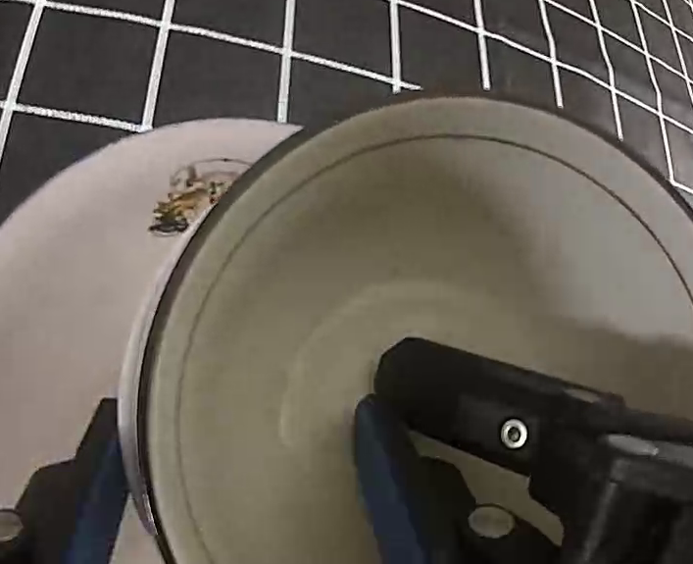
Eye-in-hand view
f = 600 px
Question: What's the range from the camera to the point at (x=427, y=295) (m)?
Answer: ~0.126 metres.

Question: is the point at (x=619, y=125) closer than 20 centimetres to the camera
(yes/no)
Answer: No.

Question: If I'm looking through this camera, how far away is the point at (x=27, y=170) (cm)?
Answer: ~15.8 centimetres.

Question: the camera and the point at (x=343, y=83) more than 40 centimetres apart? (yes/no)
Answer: No.

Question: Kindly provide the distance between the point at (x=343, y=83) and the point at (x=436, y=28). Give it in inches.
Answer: ~2.4 inches.

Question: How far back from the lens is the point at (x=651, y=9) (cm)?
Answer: ~33.8 centimetres.

